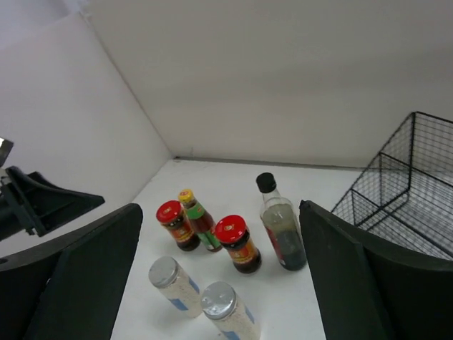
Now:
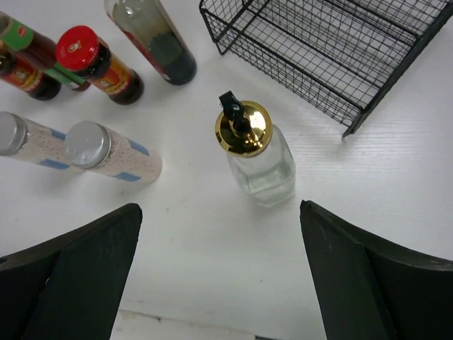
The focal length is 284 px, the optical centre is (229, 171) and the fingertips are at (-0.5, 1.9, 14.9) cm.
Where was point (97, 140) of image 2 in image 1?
[228, 299]
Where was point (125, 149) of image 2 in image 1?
[241, 312]
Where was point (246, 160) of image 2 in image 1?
out of view
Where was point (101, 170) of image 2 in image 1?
[220, 324]
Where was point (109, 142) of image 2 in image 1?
[234, 303]
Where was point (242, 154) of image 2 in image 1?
out of view
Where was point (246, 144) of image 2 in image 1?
out of view
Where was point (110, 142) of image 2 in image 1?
[235, 303]
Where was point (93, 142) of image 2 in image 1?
[224, 299]
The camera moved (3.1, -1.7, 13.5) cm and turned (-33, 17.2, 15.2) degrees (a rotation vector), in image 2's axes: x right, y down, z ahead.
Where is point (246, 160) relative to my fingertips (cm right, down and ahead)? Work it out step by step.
Same point in image 1: out of view, so can't triangulate
Depth ≈ 19.3 cm
Right of the camera = (x - centre x) · depth / focal length = (246 - 229) · 19.3 / 284 = 1.2 cm
Down from the camera = (y - centre y) · depth / focal length = (160 - 171) · 19.3 / 284 = -0.7 cm
Offset = (right, down, depth) - fingertips = (1.2, -0.7, 19.3) - (-0.5, 1.9, 14.9) = (1.7, -2.6, 4.4) cm
Is that point where the fingertips would close? no
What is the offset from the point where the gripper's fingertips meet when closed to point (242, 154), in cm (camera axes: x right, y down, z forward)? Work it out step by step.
Same point in image 1: out of view, so can't triangulate
Depth ≈ 17.9 cm
Right of the camera = (x - centre x) · depth / focal length = (242 - 229) · 17.9 / 284 = 0.8 cm
Down from the camera = (y - centre y) · depth / focal length = (154 - 171) · 17.9 / 284 = -1.1 cm
Offset = (right, down, depth) - fingertips = (0.8, -1.1, 17.9) - (-0.5, 1.9, 14.9) = (1.3, -3.0, 3.0) cm
Is that point where the fingertips would close? no
